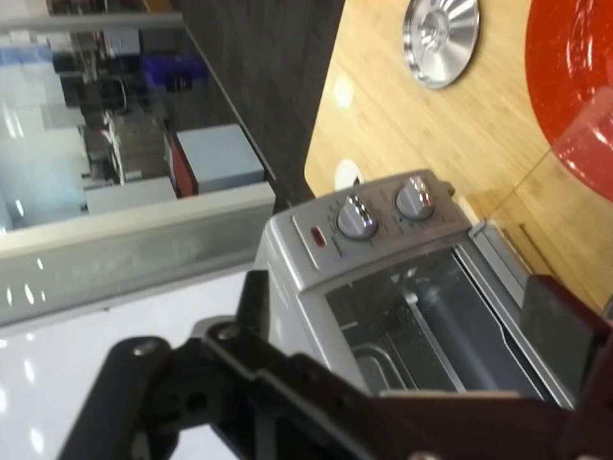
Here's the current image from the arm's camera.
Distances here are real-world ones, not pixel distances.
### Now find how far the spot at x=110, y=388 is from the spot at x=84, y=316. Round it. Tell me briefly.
That's roughly 83 cm.

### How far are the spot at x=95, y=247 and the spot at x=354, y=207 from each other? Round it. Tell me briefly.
It comes to 215 cm.

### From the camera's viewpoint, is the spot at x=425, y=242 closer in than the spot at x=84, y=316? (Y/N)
Y

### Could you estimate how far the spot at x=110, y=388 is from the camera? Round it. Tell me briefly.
It's roughly 9 cm from the lens.

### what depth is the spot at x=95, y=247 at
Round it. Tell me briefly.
225 cm or so.

